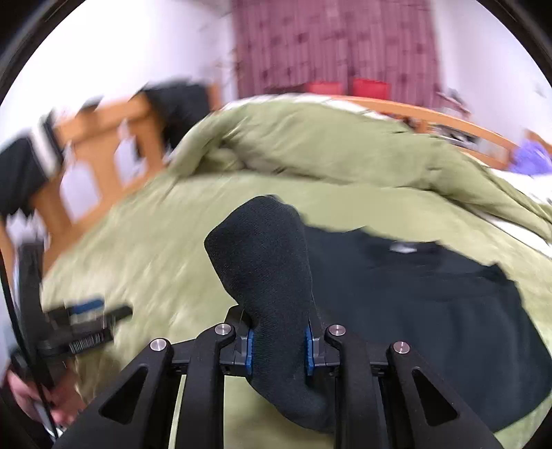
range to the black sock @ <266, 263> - 9 centimetres
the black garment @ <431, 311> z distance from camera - 22 centimetres
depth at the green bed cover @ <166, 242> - 40 centimetres
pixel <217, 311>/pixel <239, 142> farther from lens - pixel <239, 142>
